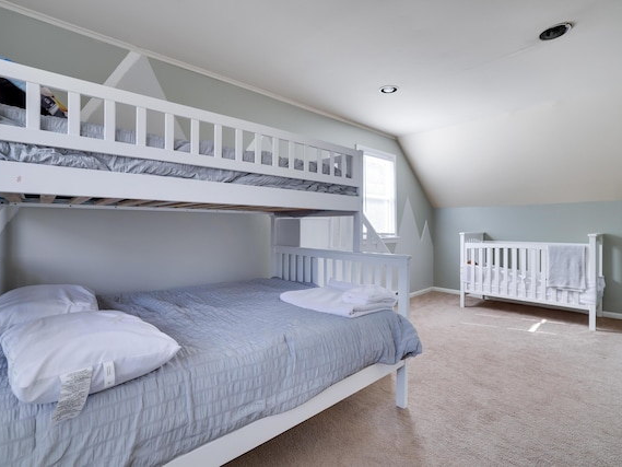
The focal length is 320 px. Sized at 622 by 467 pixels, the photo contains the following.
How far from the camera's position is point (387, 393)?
6.68 ft

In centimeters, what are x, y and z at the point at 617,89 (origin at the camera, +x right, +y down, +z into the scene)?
(271, -128, 295)

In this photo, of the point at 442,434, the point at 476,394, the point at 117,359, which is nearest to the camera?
the point at 117,359

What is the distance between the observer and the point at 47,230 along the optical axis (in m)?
1.86

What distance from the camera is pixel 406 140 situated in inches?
174

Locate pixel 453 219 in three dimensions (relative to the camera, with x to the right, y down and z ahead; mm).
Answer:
(2153, -217, 4952)

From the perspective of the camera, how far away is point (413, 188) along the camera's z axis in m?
4.76

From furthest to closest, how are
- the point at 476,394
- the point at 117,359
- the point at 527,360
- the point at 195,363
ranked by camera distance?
the point at 527,360, the point at 476,394, the point at 195,363, the point at 117,359

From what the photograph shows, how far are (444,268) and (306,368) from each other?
4.23 m

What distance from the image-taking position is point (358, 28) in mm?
2017

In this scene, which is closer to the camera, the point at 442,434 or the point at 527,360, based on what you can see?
the point at 442,434

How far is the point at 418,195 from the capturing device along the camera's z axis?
15.9 ft

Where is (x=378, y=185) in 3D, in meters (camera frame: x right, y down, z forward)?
(0.88, -0.63, 4.23)

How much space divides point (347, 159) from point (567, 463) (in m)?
1.95

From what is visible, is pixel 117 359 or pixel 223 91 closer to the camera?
pixel 117 359

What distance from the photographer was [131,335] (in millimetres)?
934

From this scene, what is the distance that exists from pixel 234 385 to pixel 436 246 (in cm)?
462

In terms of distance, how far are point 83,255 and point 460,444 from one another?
2357 millimetres

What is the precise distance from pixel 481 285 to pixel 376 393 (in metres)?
2.63

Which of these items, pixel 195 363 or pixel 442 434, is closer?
pixel 195 363

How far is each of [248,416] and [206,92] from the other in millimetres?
2389

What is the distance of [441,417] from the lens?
1.74 metres

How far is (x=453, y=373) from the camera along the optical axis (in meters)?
2.26
